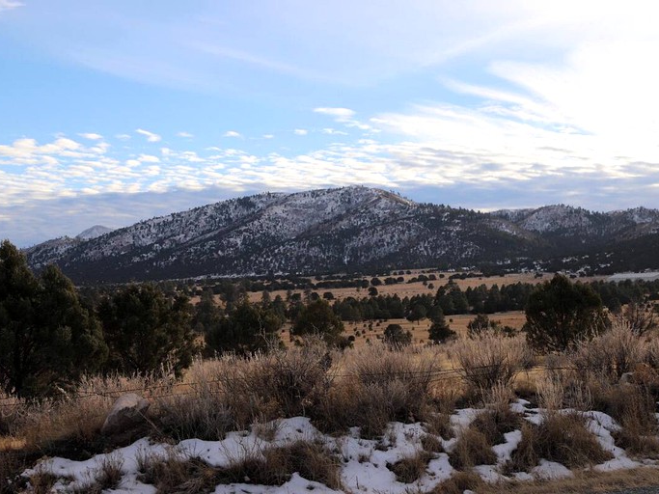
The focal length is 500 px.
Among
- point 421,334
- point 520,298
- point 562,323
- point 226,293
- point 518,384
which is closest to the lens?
point 518,384

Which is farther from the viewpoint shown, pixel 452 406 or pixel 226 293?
pixel 226 293

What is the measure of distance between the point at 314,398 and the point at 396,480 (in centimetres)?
191

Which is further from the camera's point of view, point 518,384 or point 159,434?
point 518,384

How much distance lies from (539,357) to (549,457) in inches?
312

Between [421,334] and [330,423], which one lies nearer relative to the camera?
[330,423]

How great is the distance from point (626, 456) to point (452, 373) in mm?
3431

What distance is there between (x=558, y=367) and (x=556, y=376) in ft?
3.85

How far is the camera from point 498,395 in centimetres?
729

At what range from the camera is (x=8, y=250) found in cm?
1443

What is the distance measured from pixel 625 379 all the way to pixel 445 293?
51763mm

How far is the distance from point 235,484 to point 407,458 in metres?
2.01

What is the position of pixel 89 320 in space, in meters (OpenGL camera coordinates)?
(-7.54, -2.32, -15.94)

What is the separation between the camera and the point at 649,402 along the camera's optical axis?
7.30 meters

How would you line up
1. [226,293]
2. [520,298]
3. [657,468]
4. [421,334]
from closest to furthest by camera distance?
[657,468], [421,334], [520,298], [226,293]

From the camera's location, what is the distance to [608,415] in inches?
283

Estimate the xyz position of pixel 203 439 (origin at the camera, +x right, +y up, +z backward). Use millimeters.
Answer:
(-1586, -2421, -6336)

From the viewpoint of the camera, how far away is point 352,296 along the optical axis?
222 feet

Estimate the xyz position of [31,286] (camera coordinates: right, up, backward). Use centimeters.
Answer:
(-840, -111, -1435)

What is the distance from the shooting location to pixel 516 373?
8775mm

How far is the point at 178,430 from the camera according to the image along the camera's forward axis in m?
6.43

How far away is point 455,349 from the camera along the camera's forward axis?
1080 centimetres

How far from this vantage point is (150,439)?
6251mm
